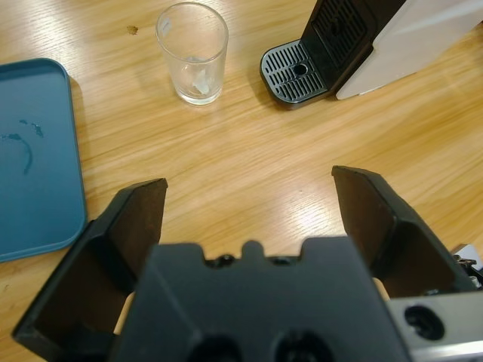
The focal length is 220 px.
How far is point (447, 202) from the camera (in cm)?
33.4
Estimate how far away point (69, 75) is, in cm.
28.3
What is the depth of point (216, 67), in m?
0.241
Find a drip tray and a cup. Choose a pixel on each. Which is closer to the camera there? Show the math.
Drip tray: at (290, 75), depth: about 29.9 cm
Cup: at (192, 32), depth: about 27.2 cm
Compare the depths: 27.2 < 29.9
Closer: cup
